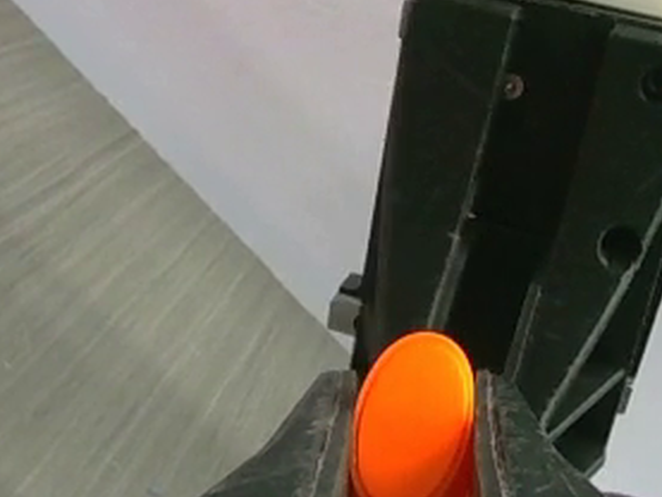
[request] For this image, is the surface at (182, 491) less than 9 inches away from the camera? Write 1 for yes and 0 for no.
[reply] 0
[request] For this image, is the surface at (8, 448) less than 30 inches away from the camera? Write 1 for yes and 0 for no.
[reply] 1
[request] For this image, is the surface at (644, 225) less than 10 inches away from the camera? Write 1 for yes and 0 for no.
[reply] 1
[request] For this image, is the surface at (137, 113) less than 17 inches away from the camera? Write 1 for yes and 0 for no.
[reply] 0
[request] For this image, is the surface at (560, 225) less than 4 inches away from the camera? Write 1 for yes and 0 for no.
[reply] 0
